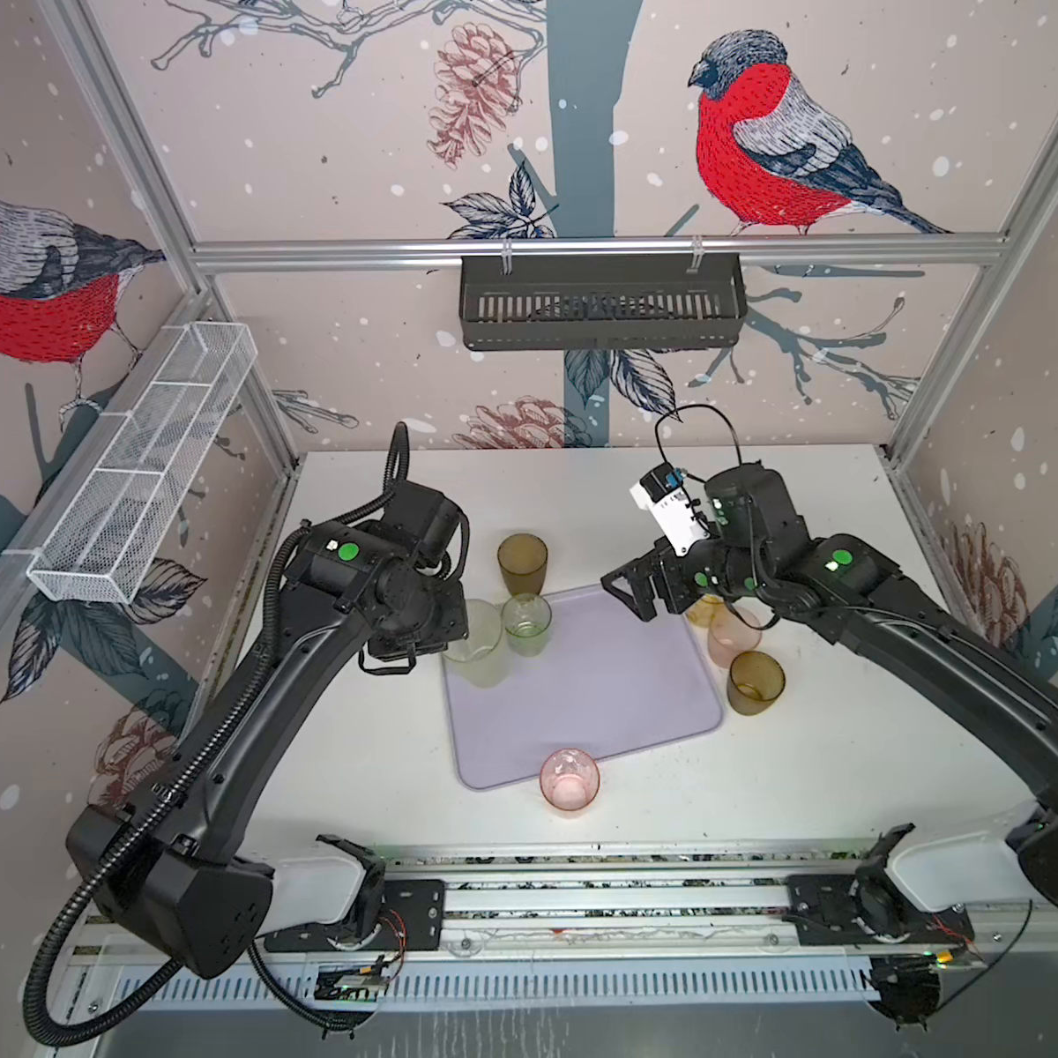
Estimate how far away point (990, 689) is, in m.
0.452
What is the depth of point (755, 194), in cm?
91.2
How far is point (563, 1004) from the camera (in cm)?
69.2
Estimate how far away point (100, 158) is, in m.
0.795
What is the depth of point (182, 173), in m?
0.878
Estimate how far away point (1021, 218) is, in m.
0.898
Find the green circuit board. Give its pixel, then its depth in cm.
(328, 983), 71.3 cm
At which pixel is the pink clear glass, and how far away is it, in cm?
(569, 782), 83.8 cm
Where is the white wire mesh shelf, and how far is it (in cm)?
(104, 541), 71.5 cm
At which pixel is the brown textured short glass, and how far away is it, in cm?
(755, 681), 89.9 cm
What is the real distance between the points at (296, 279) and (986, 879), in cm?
112.4
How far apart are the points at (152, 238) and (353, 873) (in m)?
0.863
